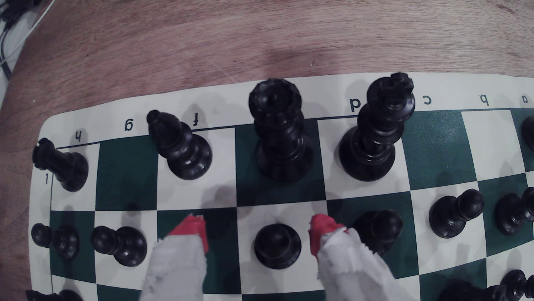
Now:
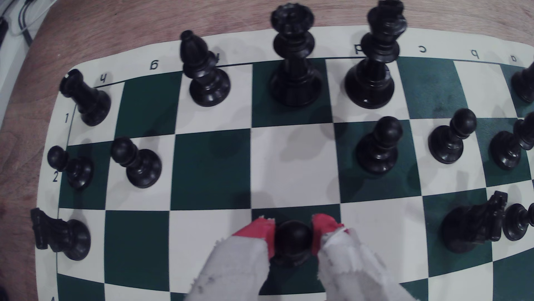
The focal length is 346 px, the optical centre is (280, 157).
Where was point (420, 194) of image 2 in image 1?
[417, 273]
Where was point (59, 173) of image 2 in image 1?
hidden
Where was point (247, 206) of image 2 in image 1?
[237, 291]
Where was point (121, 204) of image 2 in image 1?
[110, 281]
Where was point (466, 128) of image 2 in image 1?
[472, 213]
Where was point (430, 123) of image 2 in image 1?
[432, 192]
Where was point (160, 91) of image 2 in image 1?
[137, 157]
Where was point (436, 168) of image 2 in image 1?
[436, 244]
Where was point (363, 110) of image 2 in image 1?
[359, 183]
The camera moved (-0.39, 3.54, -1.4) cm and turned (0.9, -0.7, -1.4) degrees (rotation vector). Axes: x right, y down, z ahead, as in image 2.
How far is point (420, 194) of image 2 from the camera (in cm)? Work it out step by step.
In image 1: (417, 273)
Lens distortion: too large to triangulate
Depth ~ 13.8 cm
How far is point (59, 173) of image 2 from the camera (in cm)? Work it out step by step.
In image 1: hidden, so can't triangulate
Depth ~ 15.6 cm
